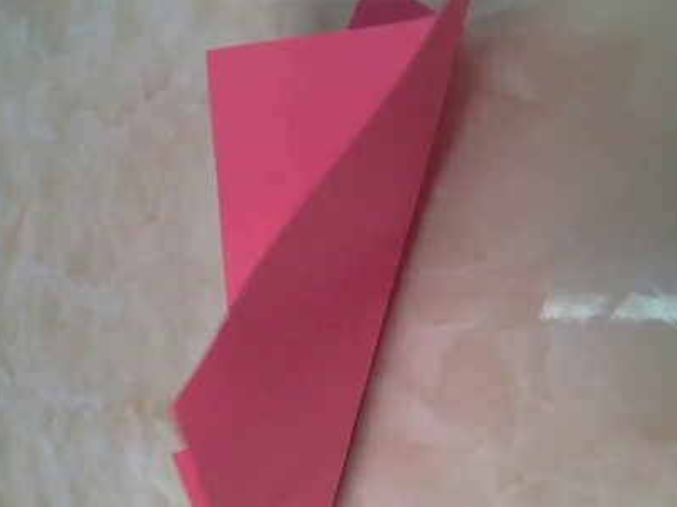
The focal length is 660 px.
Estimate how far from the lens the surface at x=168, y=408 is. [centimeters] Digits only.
24.2
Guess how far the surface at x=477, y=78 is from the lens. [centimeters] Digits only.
14.6
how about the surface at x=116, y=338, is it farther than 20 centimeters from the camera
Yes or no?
yes
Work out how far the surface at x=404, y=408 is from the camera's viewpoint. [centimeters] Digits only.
16.3
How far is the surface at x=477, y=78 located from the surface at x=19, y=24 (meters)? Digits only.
0.262
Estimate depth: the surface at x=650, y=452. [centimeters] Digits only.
12.1
